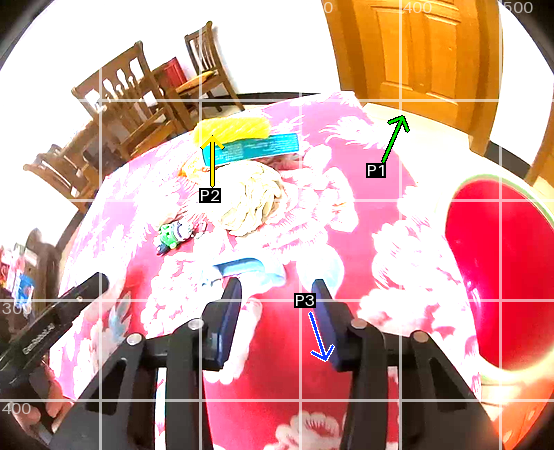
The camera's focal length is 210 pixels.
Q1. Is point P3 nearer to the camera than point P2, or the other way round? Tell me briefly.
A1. Point P3 is closest.

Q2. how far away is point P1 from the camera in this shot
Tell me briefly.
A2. Around 107.3 centimetres.

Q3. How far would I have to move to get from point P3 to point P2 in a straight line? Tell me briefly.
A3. Close to 17.1 centimetres.

